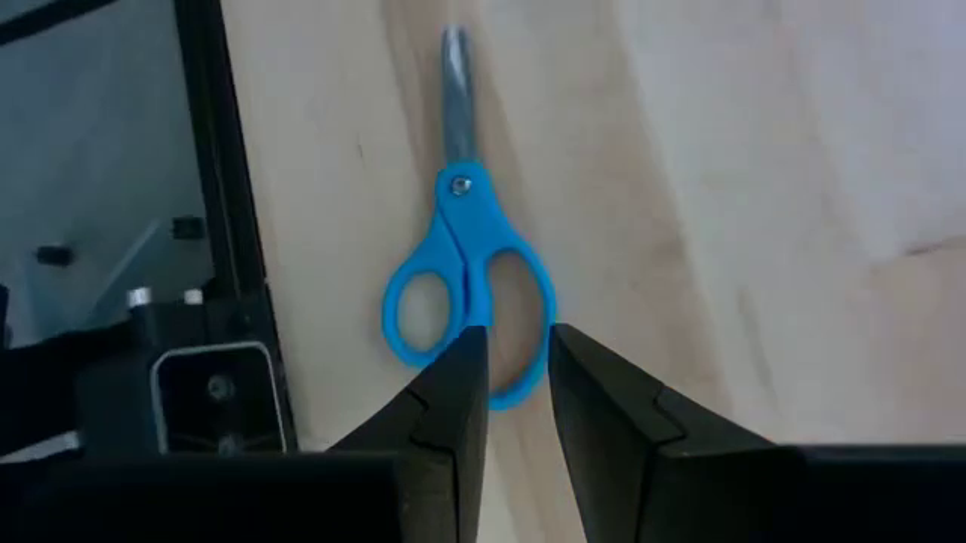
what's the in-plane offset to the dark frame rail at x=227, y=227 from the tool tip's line Left by 11 centimeters and up by 1 centimeter
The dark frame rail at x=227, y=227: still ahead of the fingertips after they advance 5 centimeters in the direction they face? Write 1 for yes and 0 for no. 1
